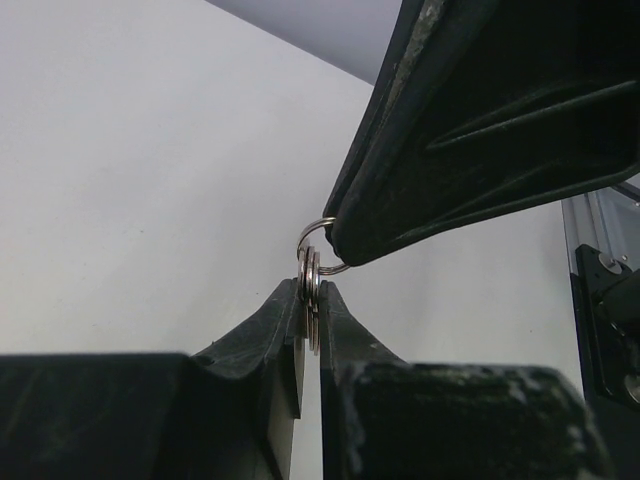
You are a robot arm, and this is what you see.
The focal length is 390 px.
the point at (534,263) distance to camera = 41.8 centimetres
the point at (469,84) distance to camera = 8.9 centimetres
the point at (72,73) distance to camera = 38.1 centimetres
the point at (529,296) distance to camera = 38.2 centimetres
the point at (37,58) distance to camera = 37.8 centimetres
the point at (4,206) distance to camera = 27.1 centimetres
